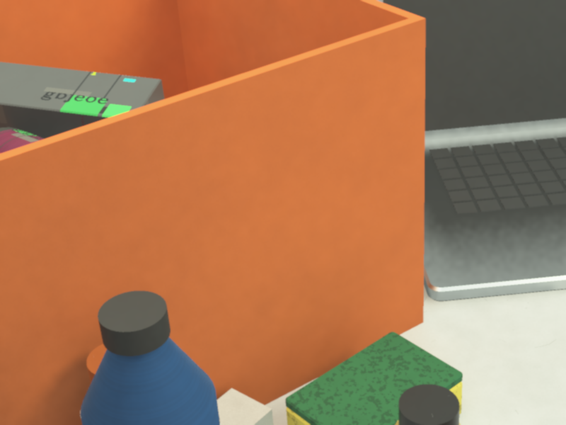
When point column 545, row 205 and point column 409, row 132 are compared by camera distance, the farther is point column 545, row 205.
Along the camera's viewing axis, point column 474, row 289 is 70.4cm out.
The vector from point column 474, row 289 to point column 102, row 394 has a length of 34.2cm.
The image puts point column 102, row 394 at a depth of 43.9cm.
The depth of point column 51, row 196 is 48.0cm.
Measured from the camera, point column 360, row 346 is 66.1cm away.
Looking through the camera, point column 559, row 248 is about 73.6cm away.
